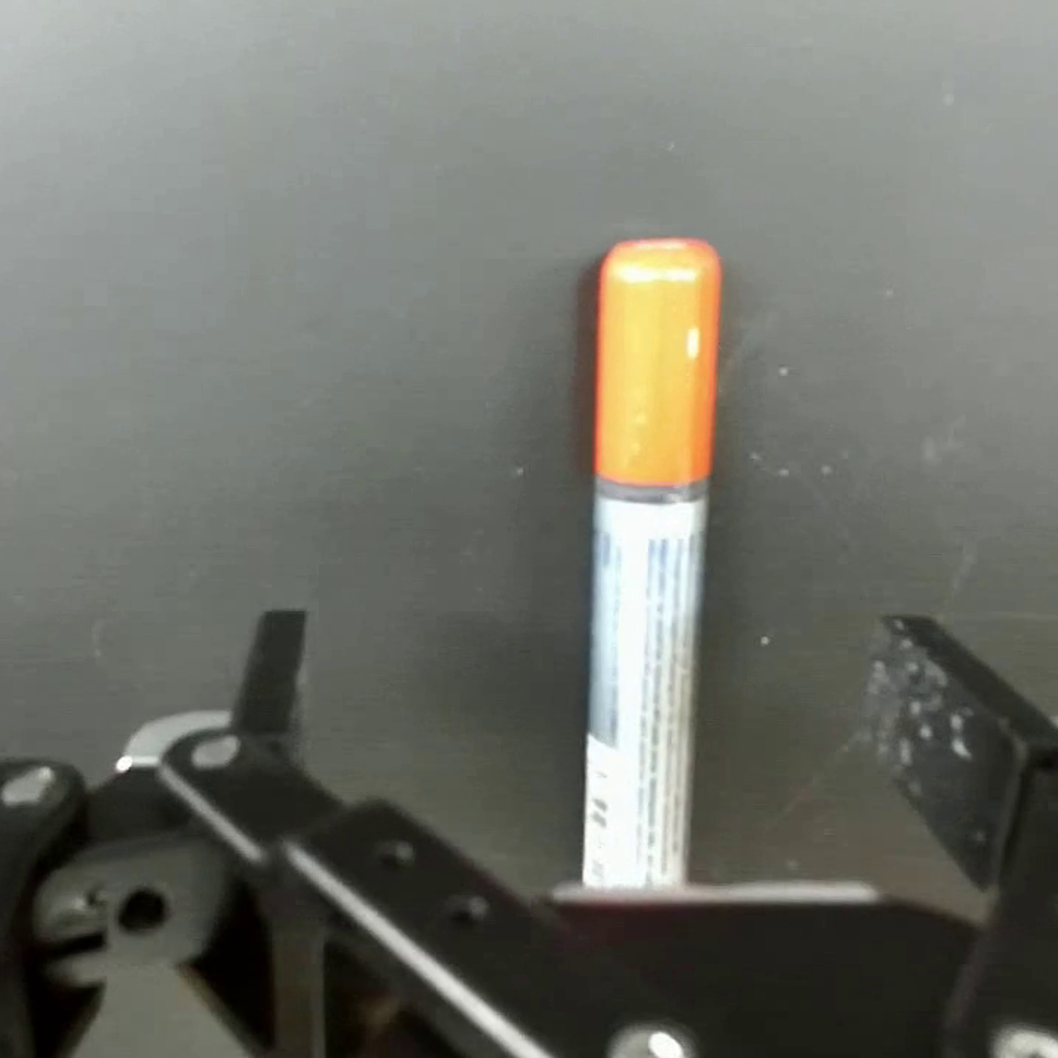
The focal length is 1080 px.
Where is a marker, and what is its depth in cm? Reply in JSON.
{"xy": [647, 588], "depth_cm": 17.8}
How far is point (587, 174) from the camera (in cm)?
16.9
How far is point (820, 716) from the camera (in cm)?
20.0
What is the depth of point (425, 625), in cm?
19.6
